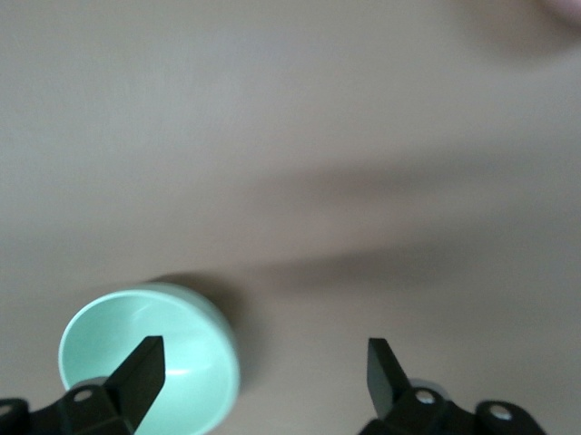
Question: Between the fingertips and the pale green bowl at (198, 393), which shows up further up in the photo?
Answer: the fingertips

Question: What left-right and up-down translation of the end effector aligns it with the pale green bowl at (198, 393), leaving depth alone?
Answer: 6.8 cm to the left, 10.3 cm down

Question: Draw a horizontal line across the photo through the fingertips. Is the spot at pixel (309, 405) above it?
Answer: no

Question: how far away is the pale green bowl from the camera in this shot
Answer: 29.6 cm

